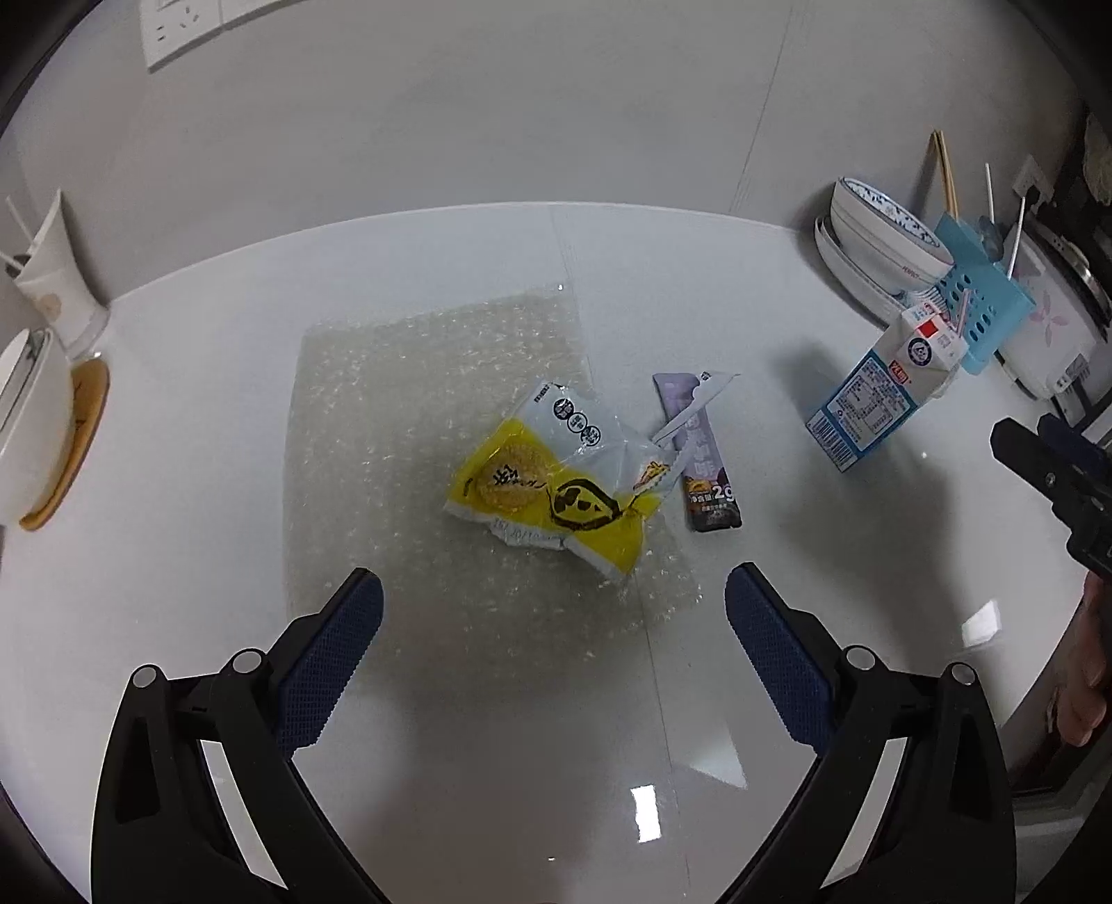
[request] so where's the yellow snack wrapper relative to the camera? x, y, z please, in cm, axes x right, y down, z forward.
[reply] (0.4, 0.9, 18.9)
